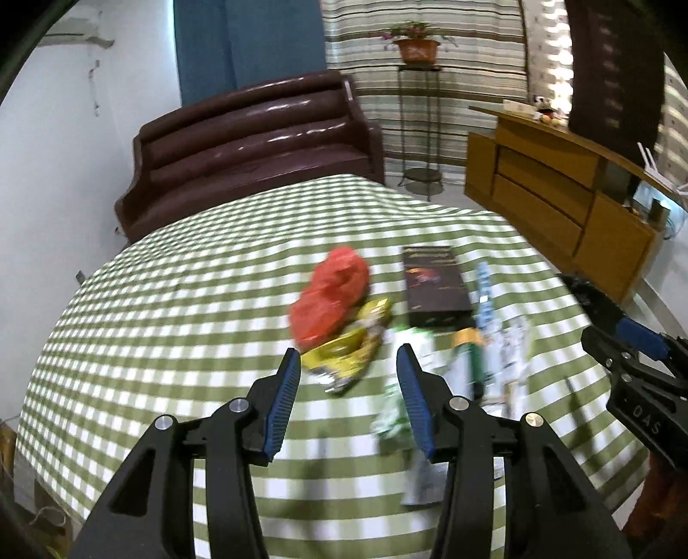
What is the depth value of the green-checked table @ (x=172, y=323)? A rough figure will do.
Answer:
Around 9 inches.
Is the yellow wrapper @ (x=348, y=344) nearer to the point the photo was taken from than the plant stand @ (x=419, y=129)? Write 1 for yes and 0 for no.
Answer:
1
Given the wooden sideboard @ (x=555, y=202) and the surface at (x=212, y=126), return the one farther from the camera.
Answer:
The surface at (x=212, y=126) is deeper.
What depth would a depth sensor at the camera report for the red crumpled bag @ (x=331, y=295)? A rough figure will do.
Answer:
The camera is 8 inches from the red crumpled bag @ (x=331, y=295).
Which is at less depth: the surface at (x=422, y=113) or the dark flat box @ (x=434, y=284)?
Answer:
The dark flat box @ (x=434, y=284) is closer.
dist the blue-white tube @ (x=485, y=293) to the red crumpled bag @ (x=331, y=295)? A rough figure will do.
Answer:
Around 5 inches, point to point.
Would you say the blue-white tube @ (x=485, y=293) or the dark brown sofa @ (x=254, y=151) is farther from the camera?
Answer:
That's the dark brown sofa.
